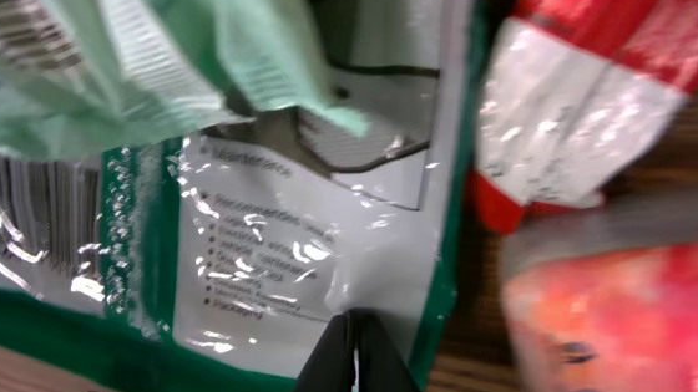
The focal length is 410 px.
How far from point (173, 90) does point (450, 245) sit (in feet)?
0.180

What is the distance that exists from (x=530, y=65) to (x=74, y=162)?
0.099 meters

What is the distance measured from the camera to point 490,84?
64 millimetres

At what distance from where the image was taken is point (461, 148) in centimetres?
7.0

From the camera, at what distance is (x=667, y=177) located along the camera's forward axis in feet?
0.221

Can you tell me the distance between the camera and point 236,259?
9.5 centimetres

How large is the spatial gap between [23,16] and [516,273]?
0.263 ft

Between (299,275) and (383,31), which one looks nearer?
(383,31)

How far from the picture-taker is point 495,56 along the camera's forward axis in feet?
0.210

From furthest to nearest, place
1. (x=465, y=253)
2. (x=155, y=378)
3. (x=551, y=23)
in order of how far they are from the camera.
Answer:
(x=155, y=378) > (x=465, y=253) > (x=551, y=23)

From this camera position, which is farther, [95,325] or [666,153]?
[95,325]

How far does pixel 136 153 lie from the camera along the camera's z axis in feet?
0.299

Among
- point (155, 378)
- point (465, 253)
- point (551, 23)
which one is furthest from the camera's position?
point (155, 378)

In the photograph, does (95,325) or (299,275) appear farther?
(95,325)

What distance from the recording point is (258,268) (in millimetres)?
93

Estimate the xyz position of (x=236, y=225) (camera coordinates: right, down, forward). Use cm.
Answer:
(-2.6, 0.7, 9.2)

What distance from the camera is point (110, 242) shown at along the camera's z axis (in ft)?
0.331

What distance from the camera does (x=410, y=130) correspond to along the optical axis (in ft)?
0.232

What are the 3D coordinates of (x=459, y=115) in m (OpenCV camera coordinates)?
(0.019, -0.014, 0.068)

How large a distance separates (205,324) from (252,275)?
23mm

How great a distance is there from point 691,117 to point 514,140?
30 millimetres

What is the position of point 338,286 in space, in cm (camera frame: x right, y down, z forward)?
(-0.2, 2.0, 8.8)

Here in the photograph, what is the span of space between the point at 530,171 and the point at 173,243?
82mm
